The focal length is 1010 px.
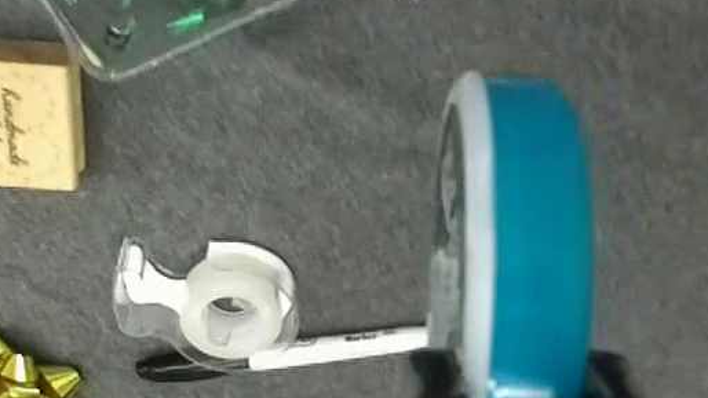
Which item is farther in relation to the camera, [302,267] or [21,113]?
[302,267]

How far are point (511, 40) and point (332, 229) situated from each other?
0.358 feet

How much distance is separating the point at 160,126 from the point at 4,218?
0.268 feet

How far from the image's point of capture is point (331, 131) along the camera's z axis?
408mm

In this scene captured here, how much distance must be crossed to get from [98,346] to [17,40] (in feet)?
0.500

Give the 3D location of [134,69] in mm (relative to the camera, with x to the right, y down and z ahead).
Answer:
(-81, -47, 377)

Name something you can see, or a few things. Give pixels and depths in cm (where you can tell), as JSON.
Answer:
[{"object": "small clear tape holder", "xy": [232, 310]}, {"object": "clear bin", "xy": [232, 13]}, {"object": "wooden block", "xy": [8, 120], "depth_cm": 37.2}, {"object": "teal round roll", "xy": [544, 227], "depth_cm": 15.8}, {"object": "white marker", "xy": [343, 349], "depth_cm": 45.9}]

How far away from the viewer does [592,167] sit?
421 millimetres

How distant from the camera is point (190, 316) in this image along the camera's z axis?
0.432 meters

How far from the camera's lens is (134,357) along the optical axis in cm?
47.0

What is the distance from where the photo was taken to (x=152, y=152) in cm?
41.0

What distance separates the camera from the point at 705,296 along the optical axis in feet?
1.513

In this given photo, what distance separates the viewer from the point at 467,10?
0.383 metres

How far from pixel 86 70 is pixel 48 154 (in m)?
0.035

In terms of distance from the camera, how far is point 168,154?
0.411 meters

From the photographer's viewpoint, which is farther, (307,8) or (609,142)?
(609,142)

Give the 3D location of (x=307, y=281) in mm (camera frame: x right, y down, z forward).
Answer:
(-21, 37, 449)

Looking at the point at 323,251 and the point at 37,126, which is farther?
the point at 323,251
